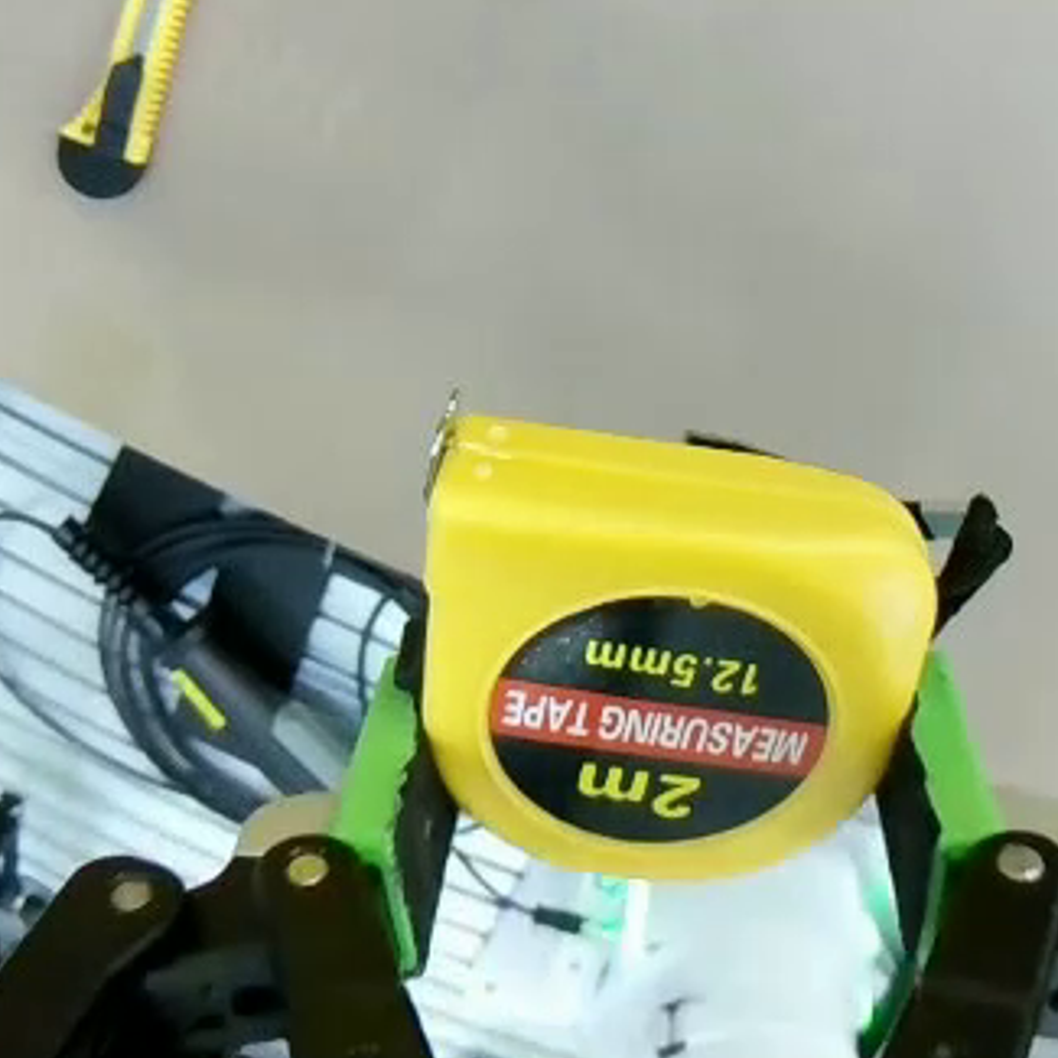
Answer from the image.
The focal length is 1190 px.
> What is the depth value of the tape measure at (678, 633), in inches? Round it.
5 inches
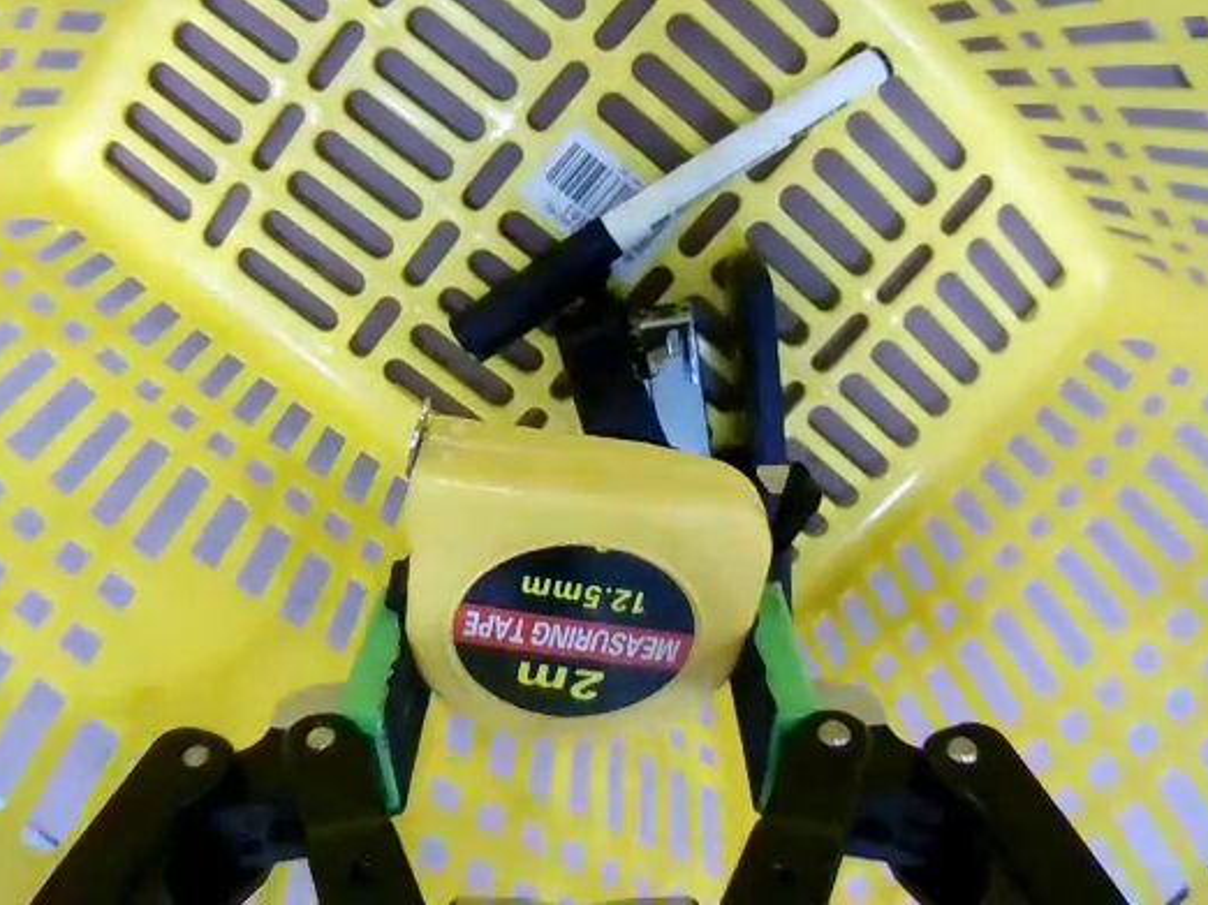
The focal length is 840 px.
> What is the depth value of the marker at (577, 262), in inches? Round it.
8 inches
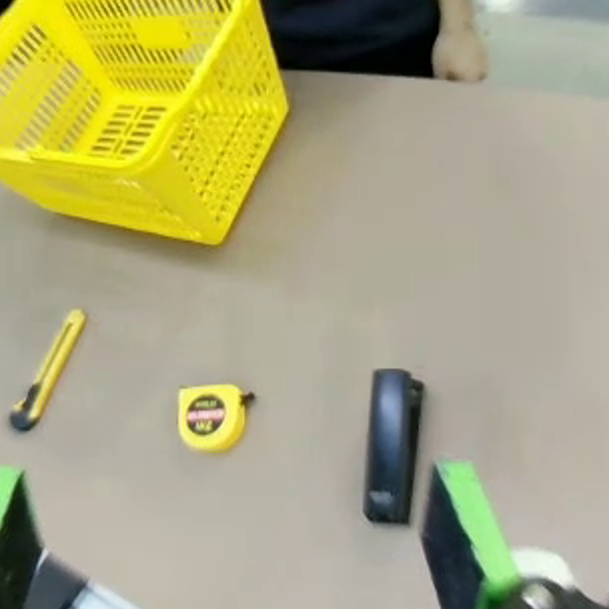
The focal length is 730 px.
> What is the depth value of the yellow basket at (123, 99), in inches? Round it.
37 inches
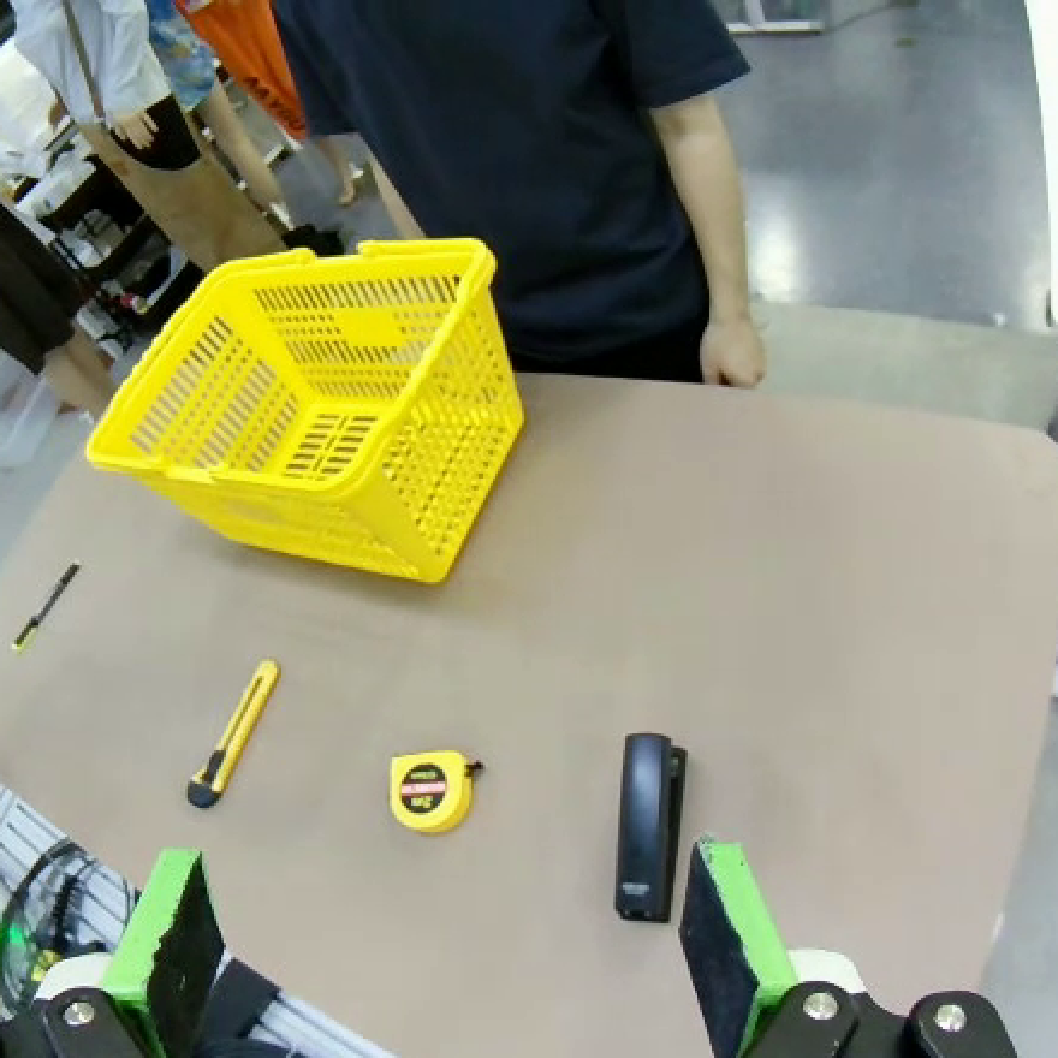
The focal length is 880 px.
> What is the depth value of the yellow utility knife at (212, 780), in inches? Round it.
29 inches
